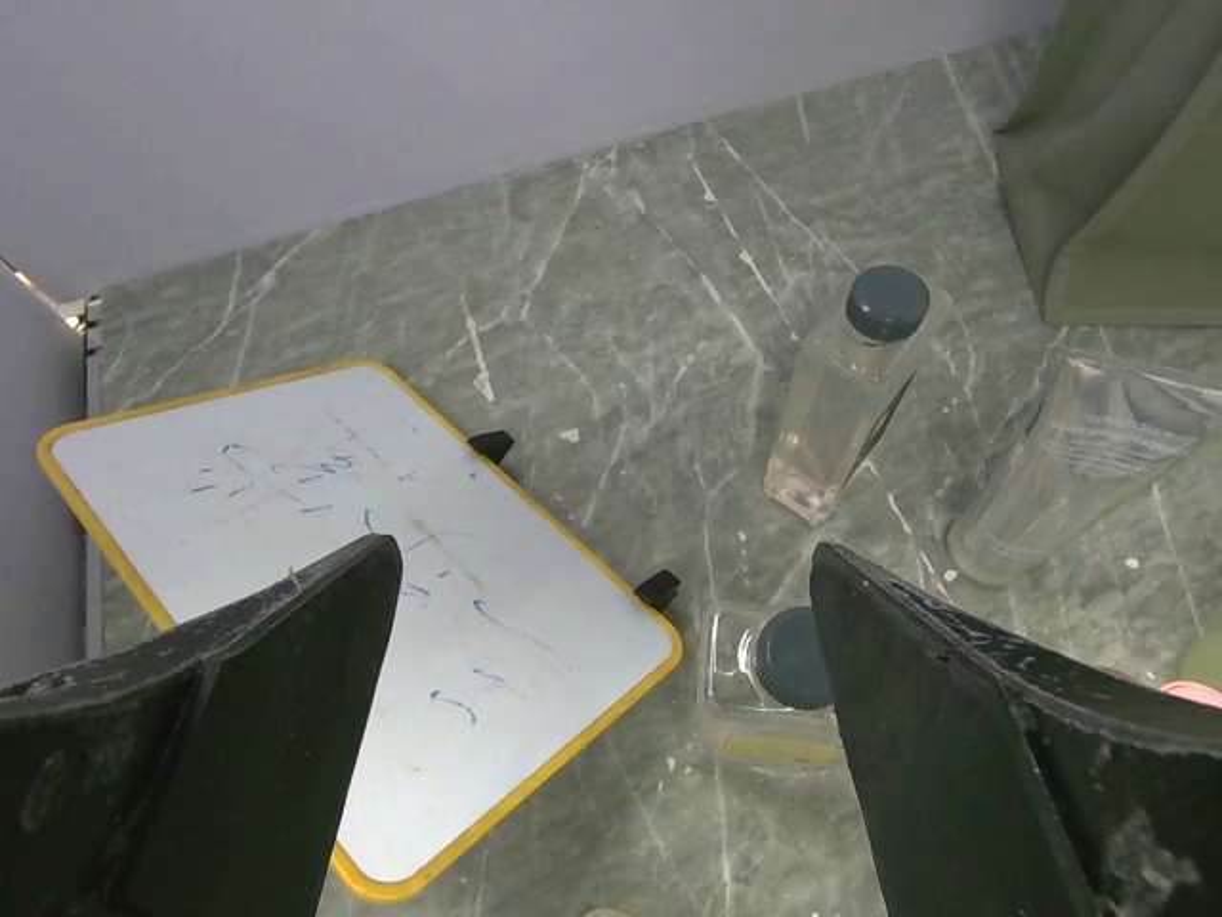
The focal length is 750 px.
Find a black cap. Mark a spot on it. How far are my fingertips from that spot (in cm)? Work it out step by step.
Where the fingertips would meet: at (615, 558), depth ≈ 14.9 cm
Black cap: at (888, 297), depth ≈ 33.8 cm
Forward = object depth − fingertip depth = 33.8 − 14.9 = 18.9 cm
Right of the fingertips ≈ 12.6 cm
Down from the fingertips ≈ -9.4 cm
Distance = √(forward² + right² + down²) = √(18.9² + 12.6² + (-9.4)²) = 24.6 cm
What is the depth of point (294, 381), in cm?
47.7
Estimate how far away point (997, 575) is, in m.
0.44
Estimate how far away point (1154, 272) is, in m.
0.51
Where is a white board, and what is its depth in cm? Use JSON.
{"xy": [210, 495], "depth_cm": 38.4}
